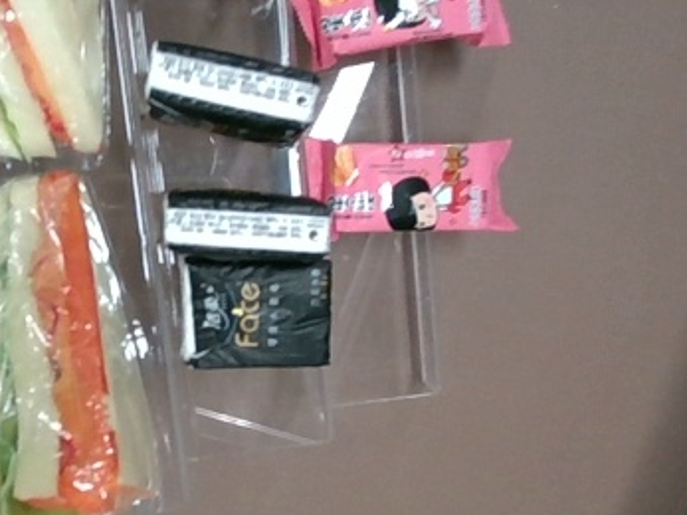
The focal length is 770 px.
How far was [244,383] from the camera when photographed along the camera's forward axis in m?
0.482

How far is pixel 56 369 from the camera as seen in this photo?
245mm

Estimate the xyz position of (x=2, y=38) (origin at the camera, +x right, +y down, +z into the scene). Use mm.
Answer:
(-118, -77, 255)

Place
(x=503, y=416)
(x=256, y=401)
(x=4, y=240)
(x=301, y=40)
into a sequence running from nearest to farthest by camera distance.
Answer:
(x=4, y=240) < (x=301, y=40) < (x=256, y=401) < (x=503, y=416)

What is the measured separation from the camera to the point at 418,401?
51.4cm

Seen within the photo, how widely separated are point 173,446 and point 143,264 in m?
0.176

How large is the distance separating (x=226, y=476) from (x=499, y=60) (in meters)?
0.319

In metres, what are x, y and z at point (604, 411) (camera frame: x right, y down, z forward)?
(0.178, 0.107, 0.549)

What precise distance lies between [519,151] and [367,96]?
108 millimetres

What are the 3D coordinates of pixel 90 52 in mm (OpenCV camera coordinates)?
(-97, -79, 286)

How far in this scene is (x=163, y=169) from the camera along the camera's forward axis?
1.222ft

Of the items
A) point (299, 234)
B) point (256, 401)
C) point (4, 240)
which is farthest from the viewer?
point (256, 401)

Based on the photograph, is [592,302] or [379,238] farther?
[592,302]

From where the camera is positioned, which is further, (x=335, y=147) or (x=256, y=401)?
(x=256, y=401)

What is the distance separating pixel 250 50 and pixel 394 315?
191 millimetres

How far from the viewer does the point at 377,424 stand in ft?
1.670

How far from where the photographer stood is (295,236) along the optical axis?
13.30 inches

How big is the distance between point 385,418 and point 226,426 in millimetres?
106

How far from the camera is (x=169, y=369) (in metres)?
0.349

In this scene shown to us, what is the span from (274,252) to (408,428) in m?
0.224

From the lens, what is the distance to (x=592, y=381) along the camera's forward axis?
54.5cm

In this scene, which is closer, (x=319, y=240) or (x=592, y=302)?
(x=319, y=240)

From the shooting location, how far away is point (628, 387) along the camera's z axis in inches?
21.73
